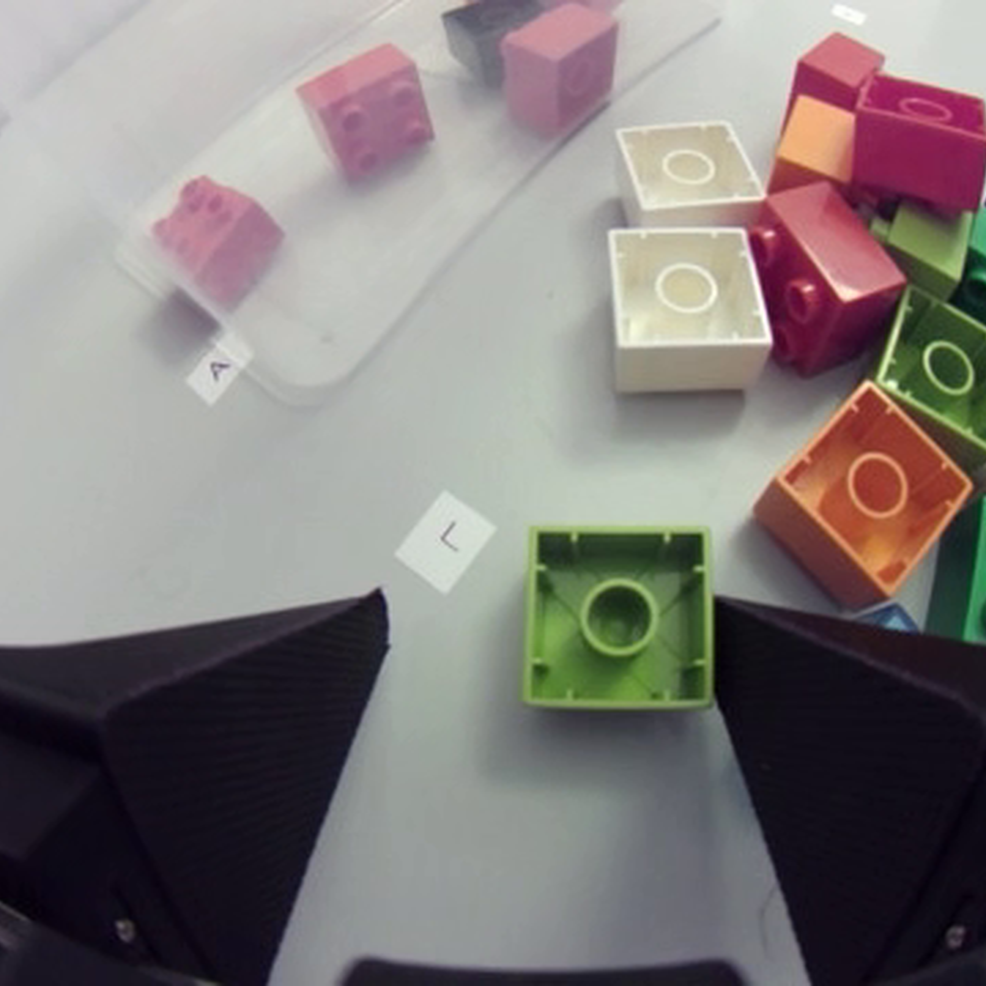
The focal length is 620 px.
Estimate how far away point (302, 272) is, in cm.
16.5
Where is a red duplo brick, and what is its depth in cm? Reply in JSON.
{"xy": [825, 269], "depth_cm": 11.3}
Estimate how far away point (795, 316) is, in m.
0.12
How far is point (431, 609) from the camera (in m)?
0.13
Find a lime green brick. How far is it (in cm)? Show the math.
Position in the image: (617, 587)
Edge pixels: (617, 529), (617, 708)
Size in the image = 708 - 529 = 179 px
Physical size ≈ 3.2 cm
Distance from the camera = focal length · physical size / size in the image = 620 · 3.2 / 179 = 11.1 cm
